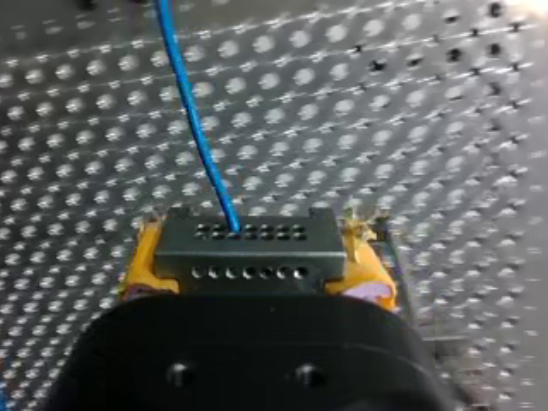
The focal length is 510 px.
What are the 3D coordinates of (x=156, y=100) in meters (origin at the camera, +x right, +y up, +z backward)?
(-0.070, 0.063, -0.308)

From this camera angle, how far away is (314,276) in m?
0.125

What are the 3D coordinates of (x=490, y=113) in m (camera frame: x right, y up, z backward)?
(0.120, 0.051, -0.294)

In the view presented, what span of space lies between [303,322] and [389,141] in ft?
0.774

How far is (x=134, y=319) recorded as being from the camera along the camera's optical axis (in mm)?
84

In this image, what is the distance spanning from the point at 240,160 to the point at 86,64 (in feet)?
0.350

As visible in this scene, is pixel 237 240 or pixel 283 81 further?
pixel 283 81

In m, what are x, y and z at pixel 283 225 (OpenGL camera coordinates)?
(0.002, -0.005, -0.132)

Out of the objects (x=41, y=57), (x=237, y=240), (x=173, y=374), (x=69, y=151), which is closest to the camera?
(x=173, y=374)

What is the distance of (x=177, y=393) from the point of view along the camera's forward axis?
71mm

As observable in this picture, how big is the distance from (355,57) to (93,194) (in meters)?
0.185

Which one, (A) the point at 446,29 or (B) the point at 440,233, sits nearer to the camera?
(A) the point at 446,29

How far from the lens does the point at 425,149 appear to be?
30.5 cm

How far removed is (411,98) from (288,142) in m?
0.074

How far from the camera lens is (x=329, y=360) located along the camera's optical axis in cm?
7.8

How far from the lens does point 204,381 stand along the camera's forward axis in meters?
0.073

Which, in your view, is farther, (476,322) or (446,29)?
(476,322)

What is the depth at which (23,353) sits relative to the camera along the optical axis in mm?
392

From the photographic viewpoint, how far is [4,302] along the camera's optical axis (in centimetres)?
37.5

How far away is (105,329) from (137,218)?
264mm

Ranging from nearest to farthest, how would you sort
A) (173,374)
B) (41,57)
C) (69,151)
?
(173,374) < (41,57) < (69,151)

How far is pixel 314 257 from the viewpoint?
12.3cm

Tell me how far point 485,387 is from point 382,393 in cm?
33.4
